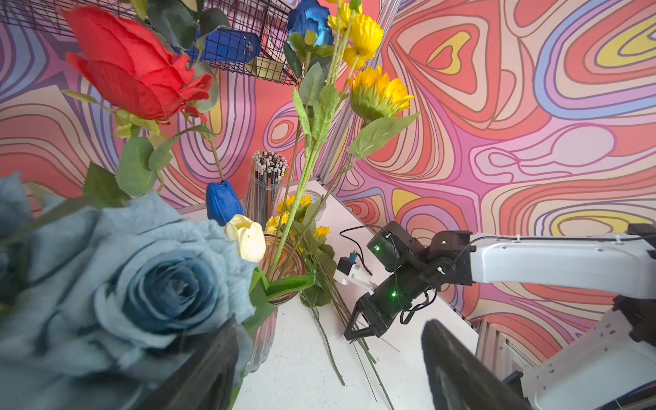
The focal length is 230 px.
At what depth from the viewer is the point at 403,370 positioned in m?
0.484

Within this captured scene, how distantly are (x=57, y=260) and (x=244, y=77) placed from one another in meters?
0.539

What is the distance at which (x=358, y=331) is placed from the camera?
45.3 centimetres

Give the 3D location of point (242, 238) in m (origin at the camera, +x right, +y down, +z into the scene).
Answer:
(-0.068, 0.027, 0.178)

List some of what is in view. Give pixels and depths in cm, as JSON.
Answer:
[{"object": "sunflower", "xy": [378, 94], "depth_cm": 26.6}]

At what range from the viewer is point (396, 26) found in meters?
0.683

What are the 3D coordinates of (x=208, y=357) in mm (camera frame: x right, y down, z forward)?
(-39, 47, 73)

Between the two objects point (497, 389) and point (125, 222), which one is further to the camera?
point (125, 222)

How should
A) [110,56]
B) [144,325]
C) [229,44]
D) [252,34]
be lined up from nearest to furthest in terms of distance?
[144,325]
[110,56]
[229,44]
[252,34]

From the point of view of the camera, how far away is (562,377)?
0.340m

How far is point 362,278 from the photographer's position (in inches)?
18.39

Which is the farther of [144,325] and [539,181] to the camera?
[539,181]

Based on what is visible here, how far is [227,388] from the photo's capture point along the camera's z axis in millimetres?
85

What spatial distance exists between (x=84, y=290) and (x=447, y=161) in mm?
747

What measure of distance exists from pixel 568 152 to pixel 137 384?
0.762m

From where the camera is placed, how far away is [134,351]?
78 millimetres

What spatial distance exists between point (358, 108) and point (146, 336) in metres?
0.280

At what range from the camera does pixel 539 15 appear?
49.9 cm
